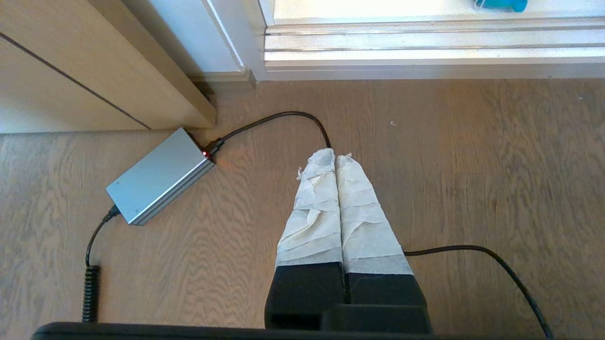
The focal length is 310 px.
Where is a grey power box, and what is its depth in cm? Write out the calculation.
Location: (175, 164)
Endpoints: (119, 210), (199, 146)
Apparent size = √((199 - 119)² + (210 - 146)²) = 102 px
Physical size ≈ 22.0 cm
Distance from the camera = focal length · physical size / apparent size = 310 · 22.0 / 102 = 66.9 cm
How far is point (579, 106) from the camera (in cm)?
68.8
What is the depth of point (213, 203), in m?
0.709
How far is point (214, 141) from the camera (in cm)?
73.3
